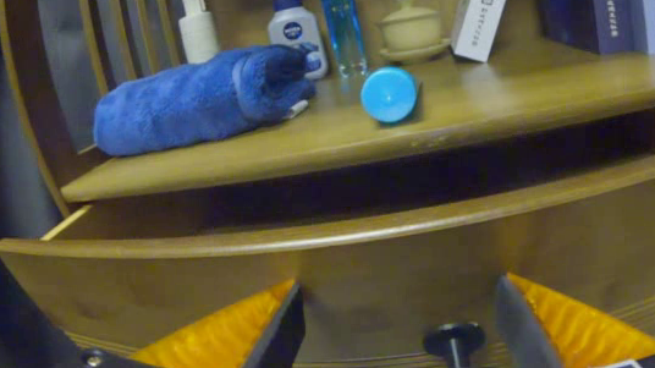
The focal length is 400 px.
Operator: Between the blue round cap at x=390, y=93 and the rolled blue towel at x=199, y=102, which is at greater depth?
Robot: When the blue round cap at x=390, y=93 and the rolled blue towel at x=199, y=102 are compared by camera distance, the farther is the rolled blue towel.
Operator: Say the depth of the pump bottle at x=197, y=21.
Robot: The camera is separated from the pump bottle at x=197, y=21 by 426 millimeters.
Operator: What depth does the camera see the surface at x=483, y=92 at?
Robot: The distance between the camera and the surface at x=483, y=92 comes out to 245 millimeters.
Operator: Find out if the countertop at x=584, y=93 is farther than 100 millimeters from the camera
Robot: Yes
Operator: what is distance of the small lidded pot at x=411, y=28 to the camera
Robot: The small lidded pot at x=411, y=28 has a depth from the camera of 394 millimeters.
Operator: Find the distance between the surface at x=251, y=92 and the camera.
Robot: The depth of the surface at x=251, y=92 is 262 millimeters.
